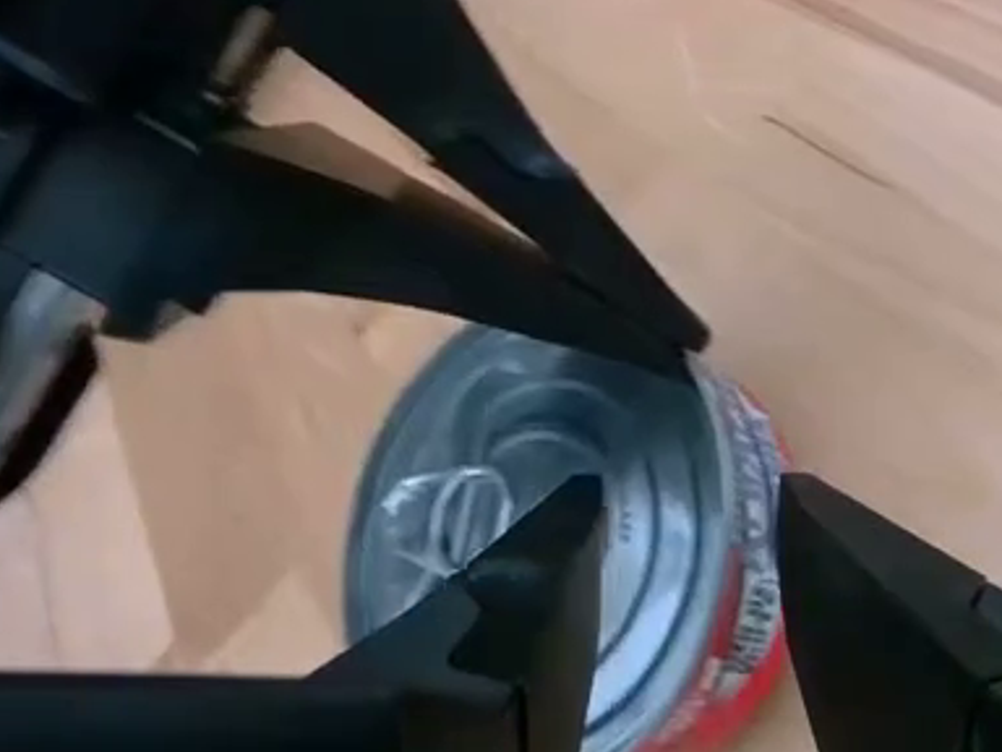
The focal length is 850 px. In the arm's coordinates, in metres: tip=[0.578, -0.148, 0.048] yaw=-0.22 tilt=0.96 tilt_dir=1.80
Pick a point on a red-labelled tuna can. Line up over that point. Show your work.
Red-labelled tuna can: at (661, 513)
Going straight down, the gripper lands at: (741, 529)
Error right in the image: about -0.012 m
Error up in the image: about 0.003 m
Image right, in the arm's axes = (cos(yaw), sin(yaw)) = (cos(-0.22), sin(-0.22)) = (0.976, -0.218)
Image up, in the arm's axes = (-sin(yaw), cos(yaw)) = (0.218, 0.976)
Move = error right * image right + error up * image up = -0.012 * (0.976, -0.218) + 0.003 * (0.218, 0.976) = (-0.011, 0.006) m
New position = tip + move = (0.578, -0.148) + (-0.011, 0.006) = (0.567, -0.142) m
Length of the move = sqrt((-0.011)^2 + 0.006^2) = 0.013 m
Lined up before the move (within 0.02 m)? 0.013 < 0.02, so yes
